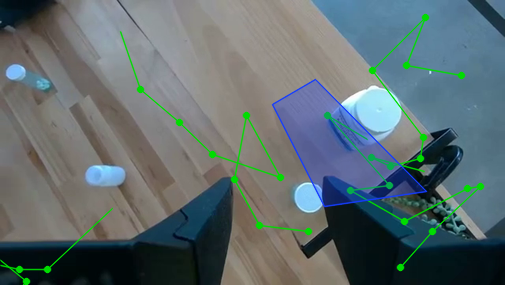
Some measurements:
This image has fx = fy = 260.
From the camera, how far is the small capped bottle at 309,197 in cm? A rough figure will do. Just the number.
23
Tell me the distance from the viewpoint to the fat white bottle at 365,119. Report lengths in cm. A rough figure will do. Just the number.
22
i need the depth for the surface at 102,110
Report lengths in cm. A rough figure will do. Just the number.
47
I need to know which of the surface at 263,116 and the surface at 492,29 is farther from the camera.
surface at 492,29
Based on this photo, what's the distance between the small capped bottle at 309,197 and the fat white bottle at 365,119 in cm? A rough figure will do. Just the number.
8
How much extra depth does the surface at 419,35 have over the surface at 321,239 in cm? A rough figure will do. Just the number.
111
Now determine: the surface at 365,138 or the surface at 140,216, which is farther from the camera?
surface at 140,216
